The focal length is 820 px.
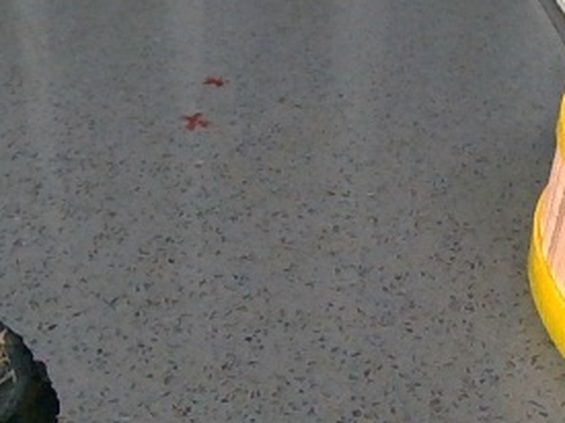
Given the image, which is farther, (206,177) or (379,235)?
(206,177)

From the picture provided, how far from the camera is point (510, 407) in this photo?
0.239 m

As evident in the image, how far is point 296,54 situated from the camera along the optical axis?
0.476m

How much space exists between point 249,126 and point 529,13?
0.266 m

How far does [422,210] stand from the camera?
1.089 ft

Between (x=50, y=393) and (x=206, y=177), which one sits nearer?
(x=50, y=393)

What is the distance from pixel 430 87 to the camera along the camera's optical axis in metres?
0.440

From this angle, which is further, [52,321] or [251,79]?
[251,79]

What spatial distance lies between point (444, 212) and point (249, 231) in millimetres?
80

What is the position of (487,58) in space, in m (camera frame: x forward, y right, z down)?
(0.478, 0.121, -0.090)

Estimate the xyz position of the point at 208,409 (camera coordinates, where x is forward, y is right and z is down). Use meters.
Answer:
(0.236, -0.021, 0.057)

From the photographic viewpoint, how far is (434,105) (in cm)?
41.9

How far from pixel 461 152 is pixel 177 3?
259 millimetres

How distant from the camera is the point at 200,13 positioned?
532 millimetres

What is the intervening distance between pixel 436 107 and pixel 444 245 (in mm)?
125

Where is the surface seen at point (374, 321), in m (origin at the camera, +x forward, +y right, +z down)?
(0.272, 0.031, 0.037)

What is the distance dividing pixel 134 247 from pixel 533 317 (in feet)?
0.475

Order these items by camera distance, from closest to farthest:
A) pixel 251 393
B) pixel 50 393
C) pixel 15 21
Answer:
pixel 50 393, pixel 251 393, pixel 15 21

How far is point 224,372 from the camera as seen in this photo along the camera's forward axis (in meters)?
0.250

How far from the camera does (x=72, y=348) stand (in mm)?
258

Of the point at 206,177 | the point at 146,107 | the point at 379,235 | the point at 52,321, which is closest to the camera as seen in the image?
the point at 52,321

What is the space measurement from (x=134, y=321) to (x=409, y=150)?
16.4 centimetres

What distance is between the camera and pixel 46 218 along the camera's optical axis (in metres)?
0.321
